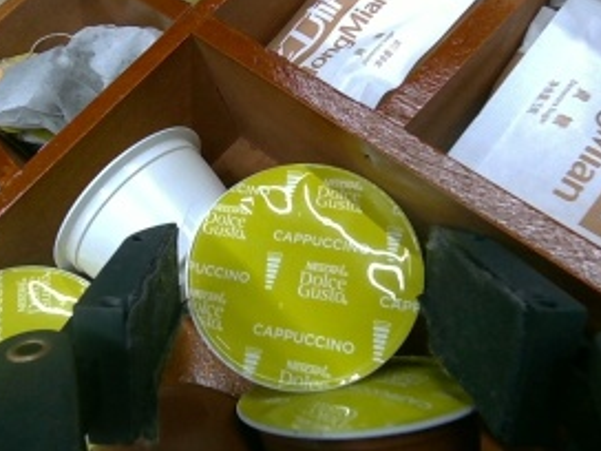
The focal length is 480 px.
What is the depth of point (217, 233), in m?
0.114
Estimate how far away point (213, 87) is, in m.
0.143
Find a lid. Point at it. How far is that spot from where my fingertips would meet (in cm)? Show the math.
Where the fingertips would meet: at (297, 253), depth ≈ 11.2 cm
Lid: at (303, 273), depth ≈ 10.7 cm
Ahead = object depth − fingertip depth = 10.7 − 11.2 = -0.5 cm
Right of the fingertips ≈ 0.1 cm
Down from the fingertips ≈ 0.4 cm
Distance = √(ahead² + right² + down²) = √((-0.5)² + 0.1² + 0.4²) = 0.6 cm
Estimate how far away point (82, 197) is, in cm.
11.5
